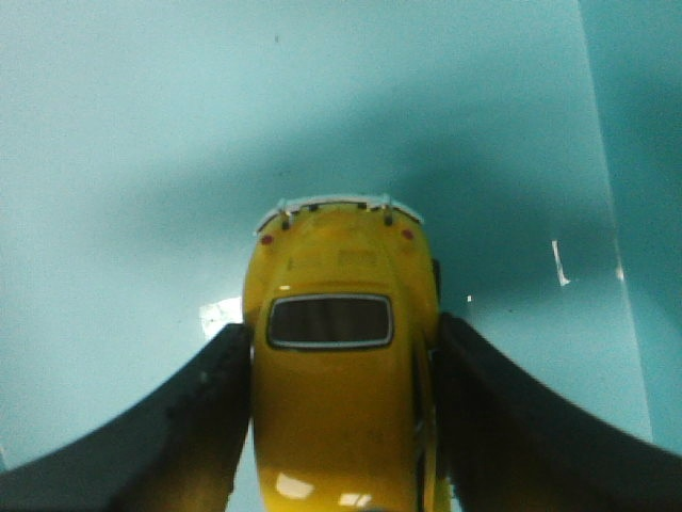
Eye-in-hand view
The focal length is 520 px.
Operator: Which is nearer in depth, the yellow beetle located at x=341, y=364 or the blue box located at x=129, y=160? Tell me briefly.
Robot: That would be the yellow beetle.
Operator: From the camera's point of view, which is nearer: the surface at x=426, y=117 or the surface at x=532, y=444? Tell me briefly.
Robot: That would be the surface at x=532, y=444.
Operator: What's the distance from my viewpoint to the surface at x=61, y=133? Tell me briefly.
Robot: Maybe 16.5 cm.
Operator: What's the spatial distance between the surface at x=532, y=444 and the blue box located at x=129, y=160? Tell me briefly.
Robot: It's about 14.1 cm.
Operator: depth from camera for the surface at x=279, y=63
Tell me briefly.
Robot: It's about 15.4 cm away.
Operator: Give me the range from the camera to the surface at x=458, y=173. Tell me briefly.
Robot: The camera is 15.5 cm from the surface at x=458, y=173.
Operator: Looking at this photo, what's the depth of the surface at x=518, y=214? Tell me briefly.
Robot: 15.5 cm from the camera.
Operator: Camera-to-surface at x=137, y=262 range? Tell me briefly.
Robot: Somewhere near 17.0 cm.
